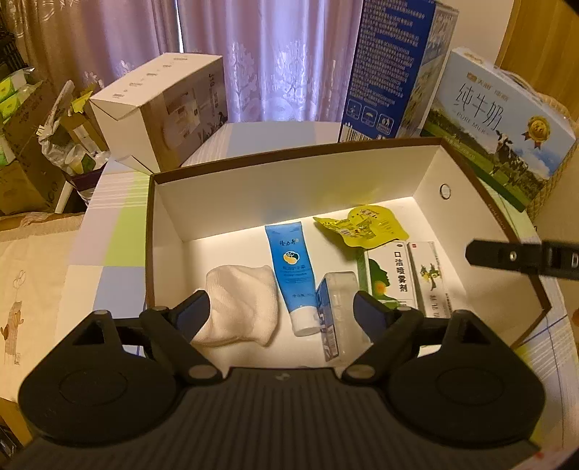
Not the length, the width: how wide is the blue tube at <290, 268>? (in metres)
0.042 metres
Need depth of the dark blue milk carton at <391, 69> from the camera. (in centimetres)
28.6 centimetres
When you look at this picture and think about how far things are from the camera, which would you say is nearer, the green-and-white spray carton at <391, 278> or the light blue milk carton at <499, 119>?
The green-and-white spray carton
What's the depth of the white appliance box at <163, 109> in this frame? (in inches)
12.2 inches
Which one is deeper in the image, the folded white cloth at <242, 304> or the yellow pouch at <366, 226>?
The yellow pouch
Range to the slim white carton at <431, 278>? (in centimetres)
28.2 centimetres
